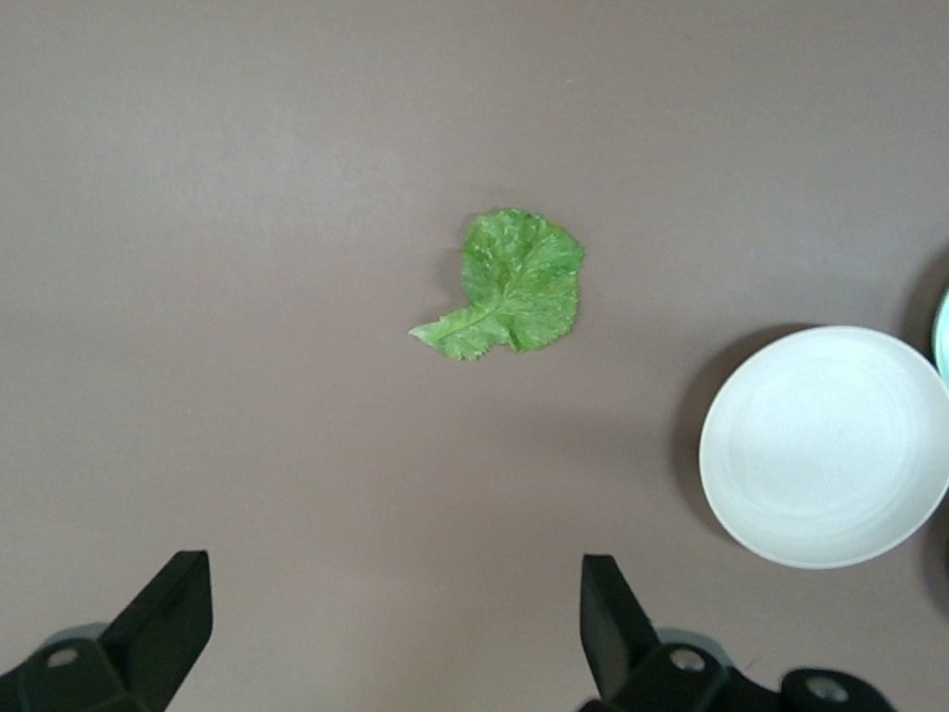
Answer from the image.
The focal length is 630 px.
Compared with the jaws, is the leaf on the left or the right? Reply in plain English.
Looks like right.
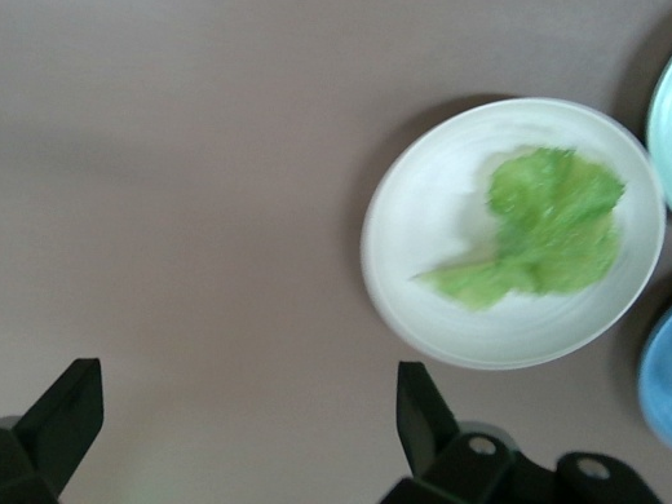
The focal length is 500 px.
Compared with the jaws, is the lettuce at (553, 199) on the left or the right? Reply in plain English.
Looks like right.
